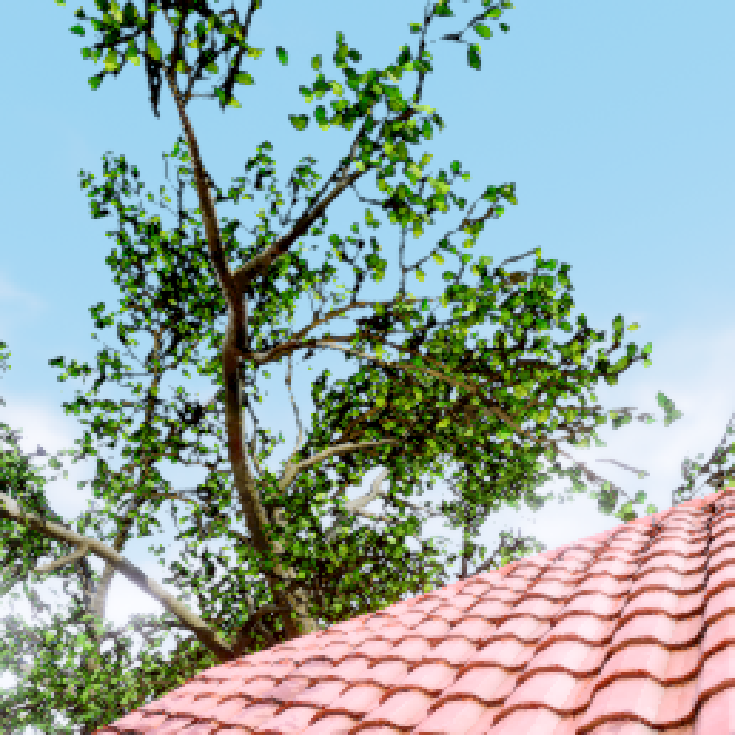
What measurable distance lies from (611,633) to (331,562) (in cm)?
974

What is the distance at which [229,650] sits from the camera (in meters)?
15.2

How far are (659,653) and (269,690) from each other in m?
3.67

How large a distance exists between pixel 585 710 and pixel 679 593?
153 cm

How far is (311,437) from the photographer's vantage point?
55.1 ft

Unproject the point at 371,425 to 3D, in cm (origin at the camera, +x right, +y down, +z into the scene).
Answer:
(12, 108, 1546)

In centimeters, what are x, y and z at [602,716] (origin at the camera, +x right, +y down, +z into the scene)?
(89, 134, 324)

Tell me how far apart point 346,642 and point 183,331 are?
797 inches

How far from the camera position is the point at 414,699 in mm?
4952

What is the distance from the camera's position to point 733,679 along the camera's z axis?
120 inches

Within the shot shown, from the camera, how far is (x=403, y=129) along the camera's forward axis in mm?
8700

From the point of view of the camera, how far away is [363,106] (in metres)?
9.08

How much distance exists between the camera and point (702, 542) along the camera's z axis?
621 centimetres

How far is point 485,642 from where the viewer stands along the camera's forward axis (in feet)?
17.8

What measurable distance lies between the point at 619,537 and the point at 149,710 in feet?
15.4

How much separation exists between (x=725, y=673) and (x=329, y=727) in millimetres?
2638

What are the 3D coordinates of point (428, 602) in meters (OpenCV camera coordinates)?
(0.57, 2.24, 8.38)

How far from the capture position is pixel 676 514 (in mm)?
7605
